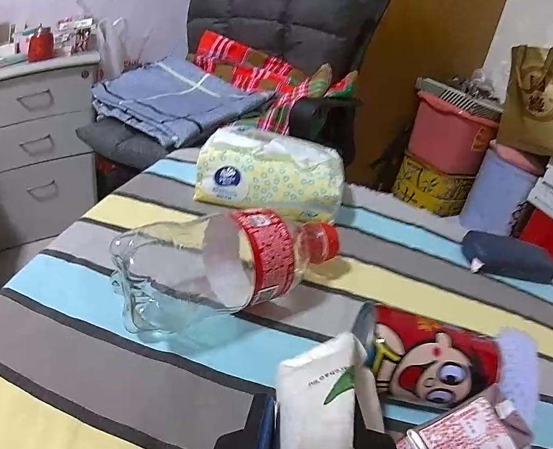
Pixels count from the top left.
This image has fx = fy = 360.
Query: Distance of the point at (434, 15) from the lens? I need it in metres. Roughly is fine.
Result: Around 0.86 m
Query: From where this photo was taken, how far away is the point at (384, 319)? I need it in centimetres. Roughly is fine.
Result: Around 17 cm
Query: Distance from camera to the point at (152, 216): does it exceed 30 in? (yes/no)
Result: No
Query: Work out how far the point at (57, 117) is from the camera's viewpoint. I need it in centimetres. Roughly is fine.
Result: Around 87 cm
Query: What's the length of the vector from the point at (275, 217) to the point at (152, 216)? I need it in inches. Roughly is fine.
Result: Around 5 in
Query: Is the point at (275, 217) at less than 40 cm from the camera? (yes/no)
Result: Yes
